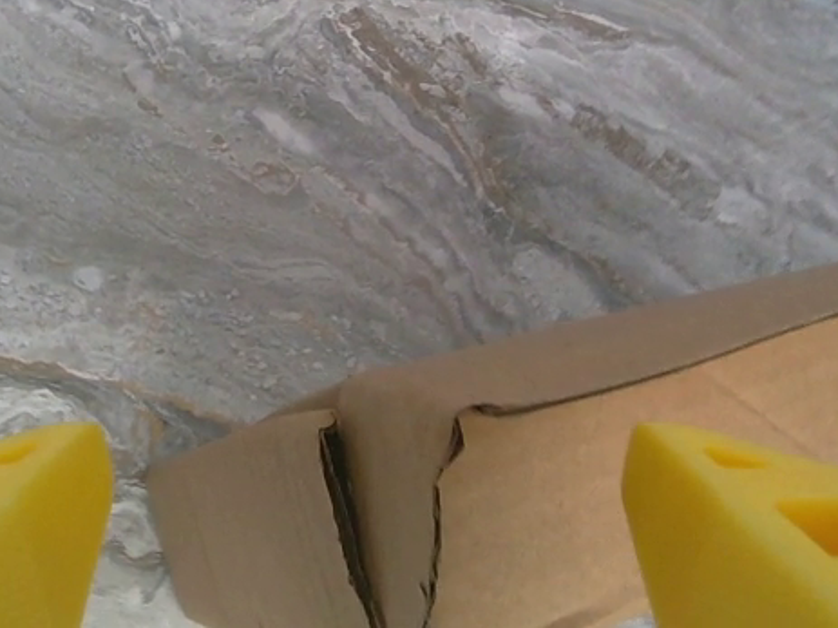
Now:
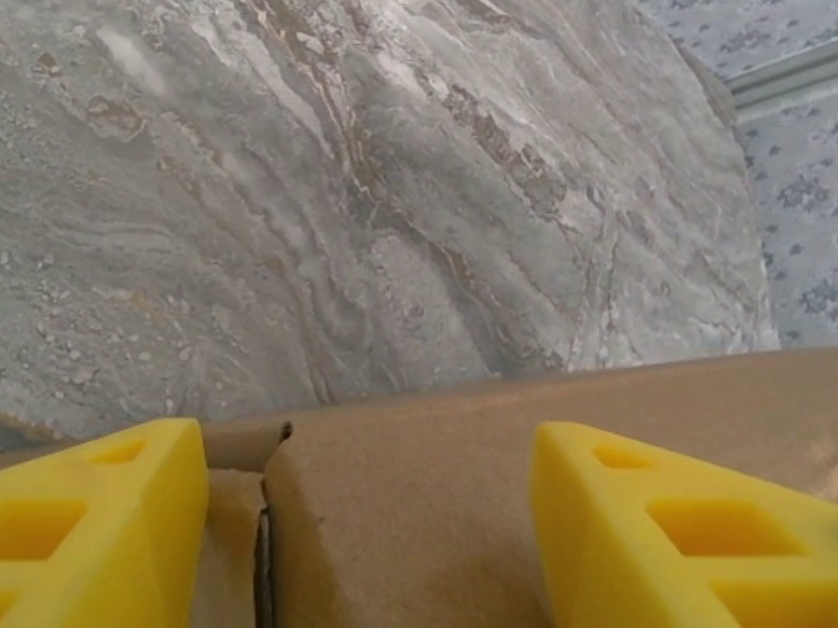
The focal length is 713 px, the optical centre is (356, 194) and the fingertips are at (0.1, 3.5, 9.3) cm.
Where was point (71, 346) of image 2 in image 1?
[258, 359]
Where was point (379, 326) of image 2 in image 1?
[528, 331]
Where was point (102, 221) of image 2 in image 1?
[272, 259]
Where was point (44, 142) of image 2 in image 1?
[222, 202]
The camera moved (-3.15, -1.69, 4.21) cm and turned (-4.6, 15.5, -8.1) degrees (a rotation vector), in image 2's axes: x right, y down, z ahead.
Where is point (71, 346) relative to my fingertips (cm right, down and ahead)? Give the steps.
Match in image 1: (258, 359)
Lens distortion: small
Without the rotation = (258, 359) rotated by (4.6, -15.5, 8.1) degrees = (32, 280)
Shift in y = 280 - 346 = -66 px
Pixels from centre = 280 - 194 = 86 px
Depth = (focal length * move down - pixels from centre * move ahead) / shift = (713 * (-1.69) - 86 * 4.21) / (-66) = (-1204.97 - 362.06) / (-66) = -1567.03 / (-66) = 23.7 cm
Right of the camera = (x - centre x) * depth / focal length = (71 - 356) * 23.7 / 713 = -9.5 cm
Down from the camera = (y - centre y) * depth / focal length = (346 - 194) * 23.7 / 713 = 5.1 cm
From the fingertips = (right, down, depth) - fingertips = (-9.5, 5.1, 23.7) - (0.1, 3.5, 9.3) = (-9.6, 1.6, 14.4) cm
Between the fingers? no
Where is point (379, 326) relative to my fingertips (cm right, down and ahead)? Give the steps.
Match in image 1: (528, 331)
Lens distortion: small
Without the rotation = (528, 331) rotated by (4.6, -15.5, 8.1) degrees = (315, 278)
Shift in x = 315 - 379 = -64 px
Pixels from centre = 315 - 356 = -41 px
Depth = (focal length * move right - pixels from centre * move ahead) / shift = (713 * (-3.15) - (-41) * 4.21) / (-64) = (-2245.95 - (-172.61)) / (-64) = -2073.34 / (-64) = 32.4 cm
Right of the camera = (x - centre x) * depth / focal length = (379 - 356) * 32.4 / 713 = 1.0 cm
Down from the camera = (y - centre y) * depth / focal length = (326 - 194) * 32.4 / 713 = 6.0 cm
From the fingertips = (right, down, depth) - fingertips = (1.0, 6.0, 32.4) - (0.1, 3.5, 9.3) = (0.9, 2.5, 23.1) cm
Between the fingers? no
